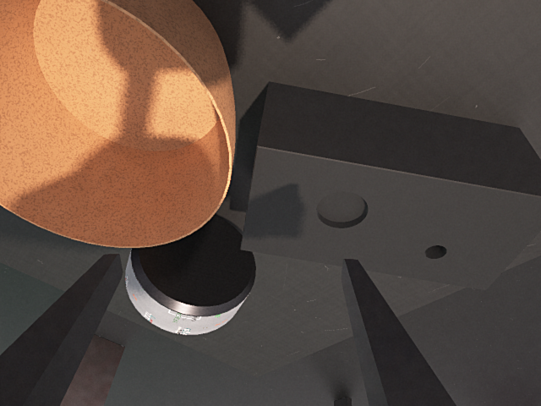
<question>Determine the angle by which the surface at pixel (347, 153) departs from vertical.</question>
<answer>approx. 0 deg</answer>
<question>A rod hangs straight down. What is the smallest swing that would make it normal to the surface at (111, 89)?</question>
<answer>approx. 0 deg</answer>
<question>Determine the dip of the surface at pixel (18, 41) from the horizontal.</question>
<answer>approx. 75 deg</answer>
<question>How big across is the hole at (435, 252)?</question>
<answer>approx. 1.1 cm</answer>
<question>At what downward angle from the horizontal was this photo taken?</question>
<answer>approx. 47 deg</answer>
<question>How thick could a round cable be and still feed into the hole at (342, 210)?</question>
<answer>approx. 2.6 cm</answer>
